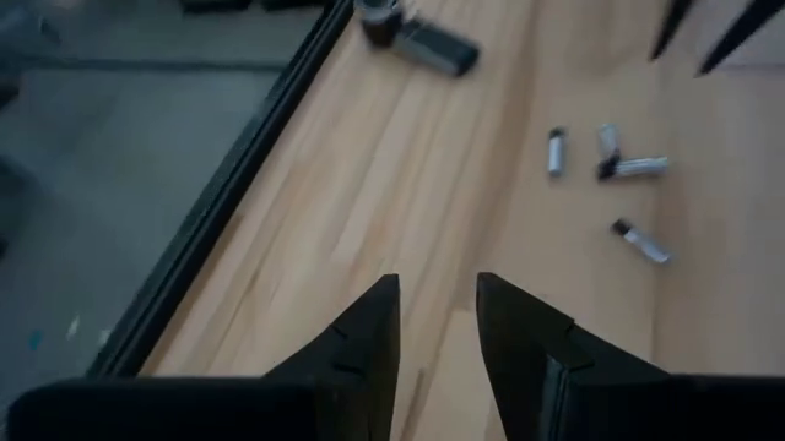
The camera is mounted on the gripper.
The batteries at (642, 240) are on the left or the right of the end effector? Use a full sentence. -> The lateral correction needed for the batteries at (642, 240) is to the right.
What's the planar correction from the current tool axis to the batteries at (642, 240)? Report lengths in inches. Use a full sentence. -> The gripper should go 6.8 inches to the right and 2.2 inches down.
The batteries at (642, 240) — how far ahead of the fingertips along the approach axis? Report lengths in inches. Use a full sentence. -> Along where the gripper points, the separation between its tips and the batteries at (642, 240) is 6.9 inches.
